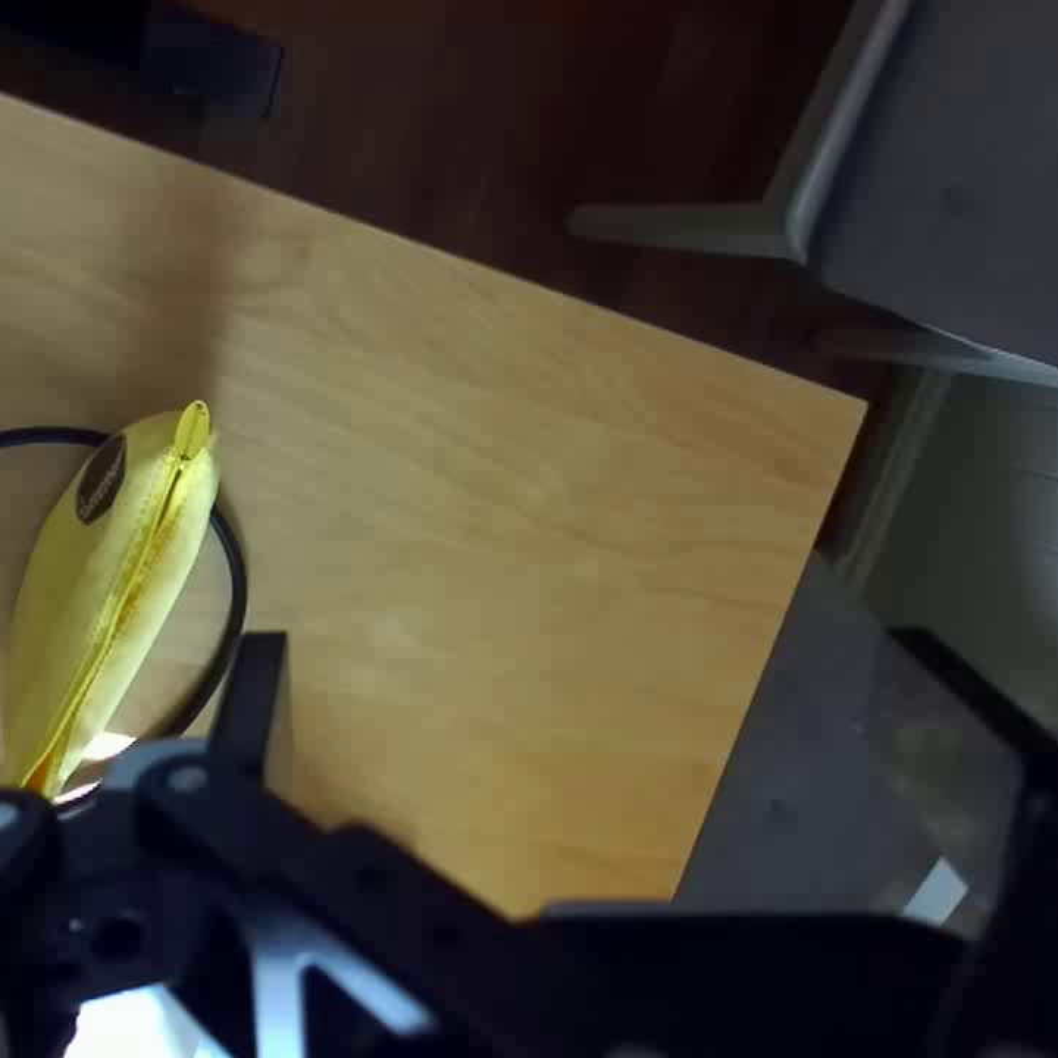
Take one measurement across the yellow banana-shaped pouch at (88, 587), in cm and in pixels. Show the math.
True size ≈ 7.7 cm
Endpoints: (28, 555), (163, 627)
Size in the image = √((163 − 28)² + (627 − 555)²) = 153 px
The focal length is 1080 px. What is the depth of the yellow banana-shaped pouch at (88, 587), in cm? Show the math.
Depth = focal length × true size / size in the image = 1080 × 7.7 / 153 = 54.4 cm
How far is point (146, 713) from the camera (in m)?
0.57
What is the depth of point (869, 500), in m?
1.47
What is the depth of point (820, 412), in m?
0.64
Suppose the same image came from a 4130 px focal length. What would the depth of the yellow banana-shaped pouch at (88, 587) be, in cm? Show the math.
Depth = focal length × true size / size in the image = 4130 × 7.7 / 153 = 207.8 cm
